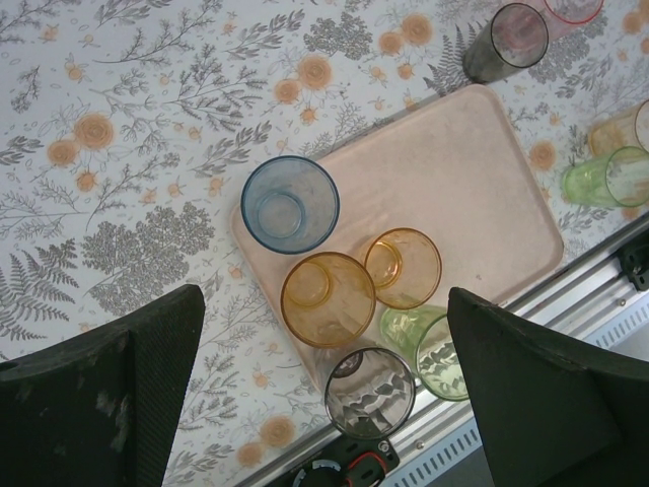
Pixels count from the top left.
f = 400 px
In which direction and by how much should the end effector translate sideways to align with the pale pink tray at column 444, row 172 (cm)?
right: 15.3 cm
Along the tool's pointing axis, how far past the tip is the pale pink tray at column 444, row 172 (cm)?
31.7 cm
